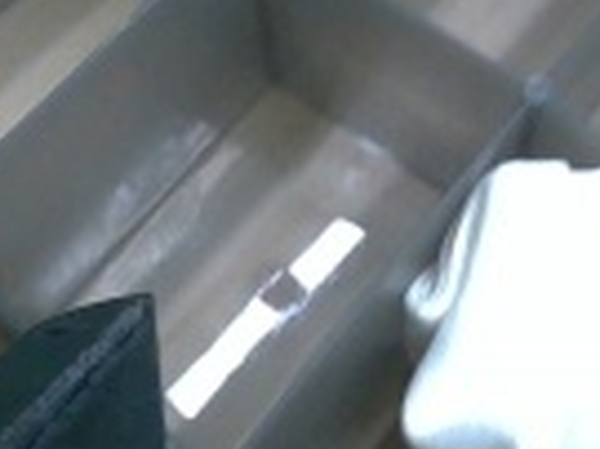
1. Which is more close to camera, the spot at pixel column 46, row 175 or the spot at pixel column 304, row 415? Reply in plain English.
Looks like the spot at pixel column 304, row 415.
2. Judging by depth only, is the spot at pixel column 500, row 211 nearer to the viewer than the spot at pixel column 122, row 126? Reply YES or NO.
YES
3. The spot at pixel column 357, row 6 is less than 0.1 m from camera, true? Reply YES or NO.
NO
